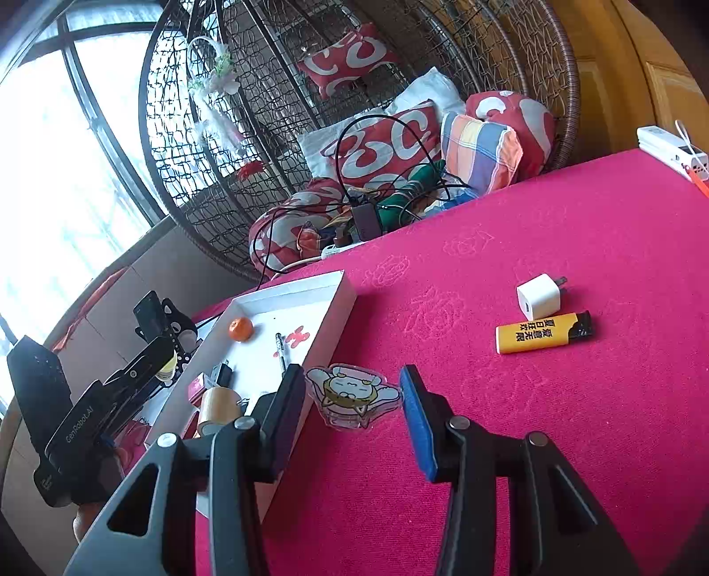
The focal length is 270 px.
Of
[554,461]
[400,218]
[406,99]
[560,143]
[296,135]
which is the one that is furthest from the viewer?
[296,135]

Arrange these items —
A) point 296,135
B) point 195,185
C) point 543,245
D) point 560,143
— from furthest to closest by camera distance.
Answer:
point 296,135
point 195,185
point 560,143
point 543,245

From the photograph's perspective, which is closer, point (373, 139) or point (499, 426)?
point (499, 426)

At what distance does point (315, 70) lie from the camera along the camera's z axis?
0.671 meters

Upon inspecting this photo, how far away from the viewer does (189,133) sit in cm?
58.7

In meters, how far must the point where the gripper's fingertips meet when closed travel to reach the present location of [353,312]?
0.197

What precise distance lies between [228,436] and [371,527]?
0.456ft

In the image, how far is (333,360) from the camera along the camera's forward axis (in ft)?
0.917

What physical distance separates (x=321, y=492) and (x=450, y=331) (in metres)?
0.173

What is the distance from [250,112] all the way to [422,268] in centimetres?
84.5

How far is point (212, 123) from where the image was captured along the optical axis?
51.6 centimetres

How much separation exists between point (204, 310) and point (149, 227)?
1.426ft

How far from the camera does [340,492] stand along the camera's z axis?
0.546 ft

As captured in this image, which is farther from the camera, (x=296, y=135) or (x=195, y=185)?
(x=296, y=135)

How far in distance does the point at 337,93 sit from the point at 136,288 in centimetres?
91.5

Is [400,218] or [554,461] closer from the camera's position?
[554,461]

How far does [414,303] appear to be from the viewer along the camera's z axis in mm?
279

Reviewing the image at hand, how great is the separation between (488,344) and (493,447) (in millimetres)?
150

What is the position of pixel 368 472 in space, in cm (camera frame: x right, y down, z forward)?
(1.2, 12.7, 17.0)

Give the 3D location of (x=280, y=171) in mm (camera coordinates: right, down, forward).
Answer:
(-237, -424, 816)

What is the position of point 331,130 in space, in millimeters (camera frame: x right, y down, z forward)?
(-72, -588, 815)

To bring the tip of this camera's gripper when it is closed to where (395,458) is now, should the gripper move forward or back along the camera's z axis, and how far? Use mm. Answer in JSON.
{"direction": "forward", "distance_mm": 40}

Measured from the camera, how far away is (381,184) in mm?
719

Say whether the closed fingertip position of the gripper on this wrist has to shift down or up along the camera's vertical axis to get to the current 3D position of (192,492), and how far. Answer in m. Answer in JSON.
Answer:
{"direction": "down", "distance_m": 0.021}

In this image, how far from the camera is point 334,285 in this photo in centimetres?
34.5

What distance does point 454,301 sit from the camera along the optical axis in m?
0.250

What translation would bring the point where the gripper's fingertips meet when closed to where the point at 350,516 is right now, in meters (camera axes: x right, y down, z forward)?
(-0.002, 0.117, 0.018)
